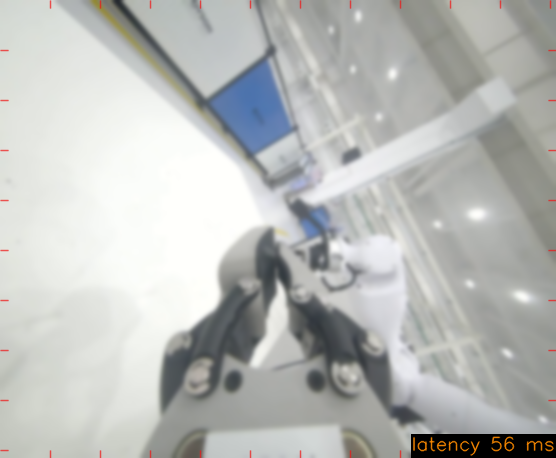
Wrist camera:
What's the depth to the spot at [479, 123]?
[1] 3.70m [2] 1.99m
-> 2
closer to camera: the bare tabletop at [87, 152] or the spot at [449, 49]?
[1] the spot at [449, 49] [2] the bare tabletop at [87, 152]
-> 2
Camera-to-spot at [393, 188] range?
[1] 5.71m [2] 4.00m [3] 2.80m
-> 2
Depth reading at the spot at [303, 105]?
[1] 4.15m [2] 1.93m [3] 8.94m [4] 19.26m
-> 1
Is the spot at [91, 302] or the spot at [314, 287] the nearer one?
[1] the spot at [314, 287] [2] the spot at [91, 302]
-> 1
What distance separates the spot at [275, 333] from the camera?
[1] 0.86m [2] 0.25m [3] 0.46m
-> 3
